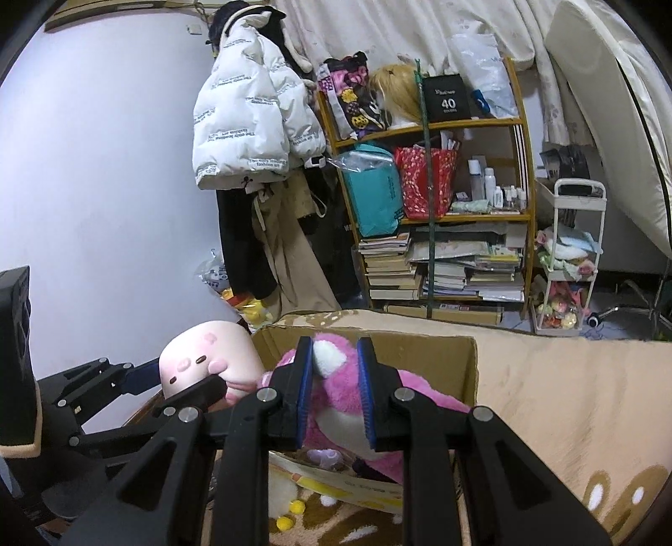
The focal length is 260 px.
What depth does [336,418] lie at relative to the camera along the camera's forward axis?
0.103 meters

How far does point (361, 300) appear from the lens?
115.3 cm

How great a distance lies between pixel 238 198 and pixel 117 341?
0.752 m

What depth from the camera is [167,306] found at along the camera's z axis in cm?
92.7

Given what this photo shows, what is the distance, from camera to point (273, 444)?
0.214 feet

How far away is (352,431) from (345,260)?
1.018 m

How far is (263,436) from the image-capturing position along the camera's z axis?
0.205 ft

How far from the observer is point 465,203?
80.2 cm

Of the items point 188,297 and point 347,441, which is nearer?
point 347,441

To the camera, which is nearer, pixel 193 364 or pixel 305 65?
pixel 193 364

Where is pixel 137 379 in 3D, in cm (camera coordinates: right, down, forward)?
(-13.2, 6.7, 12.6)

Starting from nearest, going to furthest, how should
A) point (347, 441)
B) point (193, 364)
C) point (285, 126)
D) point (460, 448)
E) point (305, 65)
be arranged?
point (460, 448) → point (347, 441) → point (193, 364) → point (285, 126) → point (305, 65)

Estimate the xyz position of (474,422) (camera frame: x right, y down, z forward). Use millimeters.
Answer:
(42, 43, 61)

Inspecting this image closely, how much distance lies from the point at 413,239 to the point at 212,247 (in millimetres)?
860

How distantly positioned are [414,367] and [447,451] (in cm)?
20.4

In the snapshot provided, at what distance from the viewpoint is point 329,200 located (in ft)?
3.500

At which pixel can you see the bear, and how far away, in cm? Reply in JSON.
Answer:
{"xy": [336, 403], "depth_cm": 10.6}

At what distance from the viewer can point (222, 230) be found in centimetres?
91.1
